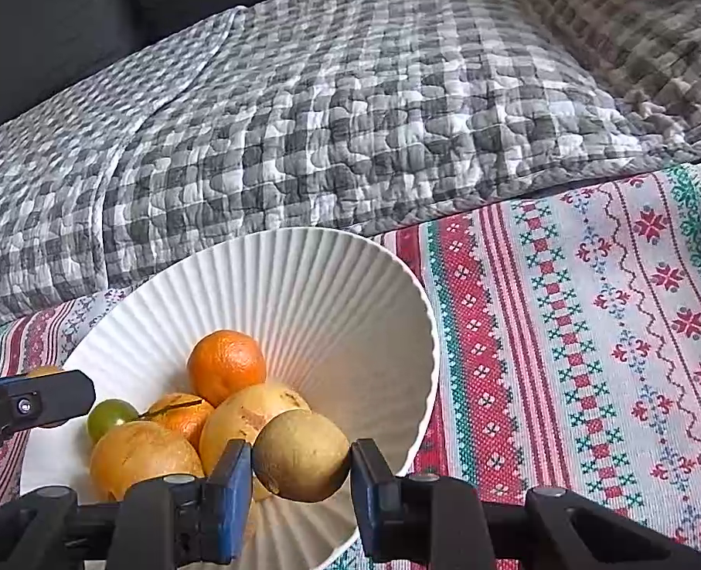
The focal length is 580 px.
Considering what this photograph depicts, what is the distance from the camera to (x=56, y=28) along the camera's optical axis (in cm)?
79.8

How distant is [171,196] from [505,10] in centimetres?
33.2

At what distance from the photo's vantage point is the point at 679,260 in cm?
24.6

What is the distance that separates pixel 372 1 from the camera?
22.20 inches

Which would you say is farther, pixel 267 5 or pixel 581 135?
pixel 267 5

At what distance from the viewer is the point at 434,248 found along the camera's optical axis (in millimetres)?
290

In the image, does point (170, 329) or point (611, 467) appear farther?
point (170, 329)

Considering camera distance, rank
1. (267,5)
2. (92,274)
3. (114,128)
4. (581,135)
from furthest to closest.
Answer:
(267,5)
(114,128)
(92,274)
(581,135)

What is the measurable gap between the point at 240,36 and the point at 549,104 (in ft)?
1.529

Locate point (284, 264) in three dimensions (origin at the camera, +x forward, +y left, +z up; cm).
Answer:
(30.0, 3.5, 1.1)

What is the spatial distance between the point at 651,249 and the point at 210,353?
21.6 centimetres

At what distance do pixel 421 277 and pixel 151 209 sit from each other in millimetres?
207

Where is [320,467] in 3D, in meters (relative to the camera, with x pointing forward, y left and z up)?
(0.125, 0.006, -0.041)

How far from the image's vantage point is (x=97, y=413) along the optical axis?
0.250 m

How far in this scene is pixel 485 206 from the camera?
30.3cm

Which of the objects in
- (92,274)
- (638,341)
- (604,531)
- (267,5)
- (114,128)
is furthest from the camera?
(267,5)

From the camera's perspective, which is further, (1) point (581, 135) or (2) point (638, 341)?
(1) point (581, 135)

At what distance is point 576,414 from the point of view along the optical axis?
21.3cm

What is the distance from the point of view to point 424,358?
21.4cm

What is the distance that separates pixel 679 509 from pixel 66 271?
41.0 cm

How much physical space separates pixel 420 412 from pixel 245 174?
0.227 meters

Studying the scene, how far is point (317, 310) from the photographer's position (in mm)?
278

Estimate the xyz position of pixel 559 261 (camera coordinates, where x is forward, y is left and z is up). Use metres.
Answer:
(0.266, -0.101, 0.012)
